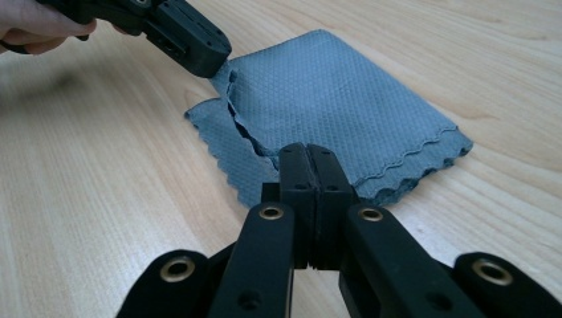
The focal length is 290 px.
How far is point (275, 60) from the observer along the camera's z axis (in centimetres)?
20.1

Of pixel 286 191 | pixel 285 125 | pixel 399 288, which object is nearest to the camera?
pixel 399 288

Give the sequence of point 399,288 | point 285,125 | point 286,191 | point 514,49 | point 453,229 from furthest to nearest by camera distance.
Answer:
point 514,49, point 285,125, point 453,229, point 286,191, point 399,288

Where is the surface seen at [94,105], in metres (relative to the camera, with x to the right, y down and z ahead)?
(-0.136, -0.039, 0.209)

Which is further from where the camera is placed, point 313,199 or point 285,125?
point 285,125

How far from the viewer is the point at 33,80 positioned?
0.766 feet

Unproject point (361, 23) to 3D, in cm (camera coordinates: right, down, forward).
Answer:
(6.7, -11.3, 23.9)

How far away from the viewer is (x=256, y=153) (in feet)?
0.511

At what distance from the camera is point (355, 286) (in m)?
0.068

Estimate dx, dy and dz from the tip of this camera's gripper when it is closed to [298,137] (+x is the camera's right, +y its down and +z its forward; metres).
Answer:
(0.002, -0.019, 0.052)

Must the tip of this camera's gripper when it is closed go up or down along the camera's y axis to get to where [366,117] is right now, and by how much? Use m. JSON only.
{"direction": "up", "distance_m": 0.031}

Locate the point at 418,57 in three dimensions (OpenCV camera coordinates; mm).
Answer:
(99, -73, 207)

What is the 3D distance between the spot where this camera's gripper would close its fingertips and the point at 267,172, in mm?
37

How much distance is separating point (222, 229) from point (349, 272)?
0.087 meters

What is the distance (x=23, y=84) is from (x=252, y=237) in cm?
27.6

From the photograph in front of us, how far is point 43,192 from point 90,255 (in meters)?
0.058

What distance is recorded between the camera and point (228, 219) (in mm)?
148

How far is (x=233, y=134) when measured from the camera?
0.556ft

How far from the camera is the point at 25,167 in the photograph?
181 millimetres

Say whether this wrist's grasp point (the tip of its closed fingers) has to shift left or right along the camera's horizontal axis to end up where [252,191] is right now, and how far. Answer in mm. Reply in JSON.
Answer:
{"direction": "left", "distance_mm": 23}

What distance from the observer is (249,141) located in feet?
0.505

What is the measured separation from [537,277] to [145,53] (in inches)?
11.32

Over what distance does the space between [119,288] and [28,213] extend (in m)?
0.078

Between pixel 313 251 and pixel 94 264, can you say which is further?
pixel 94 264

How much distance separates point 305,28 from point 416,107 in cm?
12.3

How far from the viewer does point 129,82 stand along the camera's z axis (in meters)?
0.220

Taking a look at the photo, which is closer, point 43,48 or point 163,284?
point 163,284
